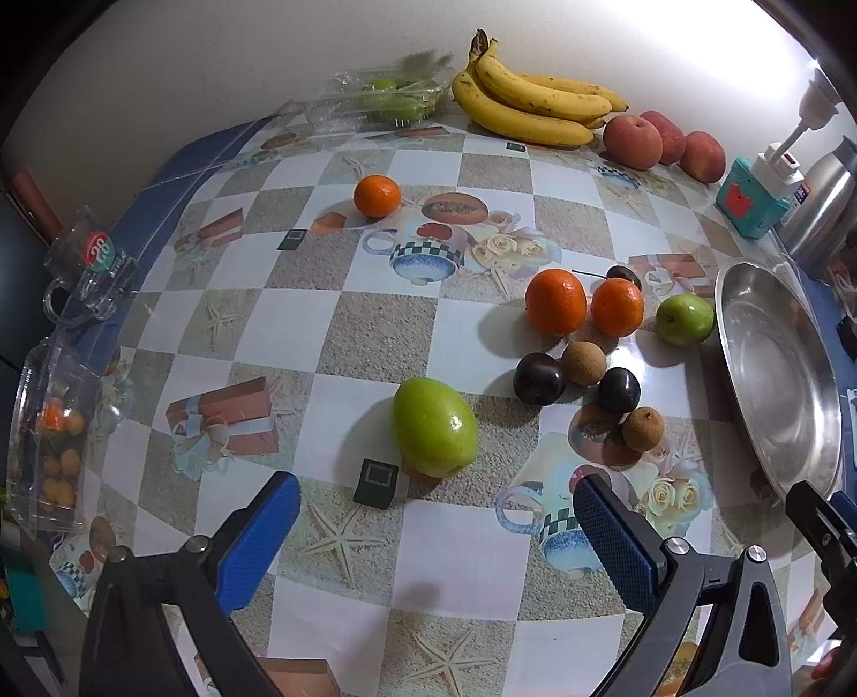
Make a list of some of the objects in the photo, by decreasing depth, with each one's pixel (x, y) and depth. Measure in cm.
yellow banana bunch: [493, 115], 26.9 cm
red peach: [632, 141], 24.1 cm
orange fruit: [375, 195], 21.7 cm
orange fruit: [617, 305], 17.0 cm
orange fruit: [555, 299], 16.7 cm
brown longan: [584, 363], 16.7 cm
brown longan: [643, 428], 15.1 cm

